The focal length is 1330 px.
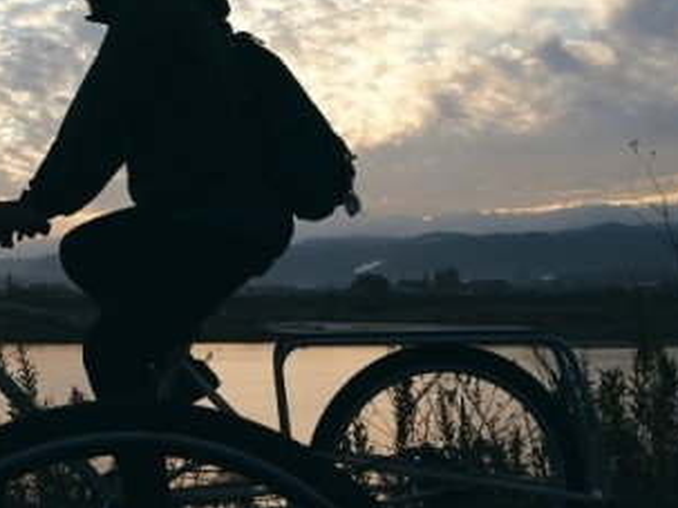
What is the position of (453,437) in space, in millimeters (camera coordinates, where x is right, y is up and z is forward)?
(420, -682, 5172)

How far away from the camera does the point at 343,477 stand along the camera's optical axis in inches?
74.9

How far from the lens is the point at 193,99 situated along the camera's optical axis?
435 cm

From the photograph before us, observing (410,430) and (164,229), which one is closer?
(164,229)

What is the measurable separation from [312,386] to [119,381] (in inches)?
436

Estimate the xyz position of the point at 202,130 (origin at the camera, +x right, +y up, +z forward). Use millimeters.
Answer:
(-449, 403, 4353)

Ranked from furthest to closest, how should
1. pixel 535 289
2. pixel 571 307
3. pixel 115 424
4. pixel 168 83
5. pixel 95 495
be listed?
pixel 535 289, pixel 571 307, pixel 168 83, pixel 95 495, pixel 115 424

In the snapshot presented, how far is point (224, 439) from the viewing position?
6.20 ft

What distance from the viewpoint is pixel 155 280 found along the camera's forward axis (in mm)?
4401

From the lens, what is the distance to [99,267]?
447cm

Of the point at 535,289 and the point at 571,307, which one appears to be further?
the point at 535,289

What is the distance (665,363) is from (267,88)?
12.3 ft

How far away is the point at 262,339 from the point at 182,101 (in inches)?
37.8

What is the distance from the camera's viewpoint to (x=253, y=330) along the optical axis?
4.74 meters

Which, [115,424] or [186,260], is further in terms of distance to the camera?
[186,260]

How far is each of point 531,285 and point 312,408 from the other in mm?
52904

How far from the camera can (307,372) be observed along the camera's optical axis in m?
19.3

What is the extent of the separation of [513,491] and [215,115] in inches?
63.9

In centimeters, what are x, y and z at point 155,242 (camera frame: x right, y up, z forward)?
(-60, 4, 437)

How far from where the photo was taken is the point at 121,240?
4.42m

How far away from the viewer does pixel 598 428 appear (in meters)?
5.01

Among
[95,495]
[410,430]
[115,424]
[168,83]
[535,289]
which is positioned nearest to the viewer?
[115,424]

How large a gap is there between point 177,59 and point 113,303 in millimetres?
844
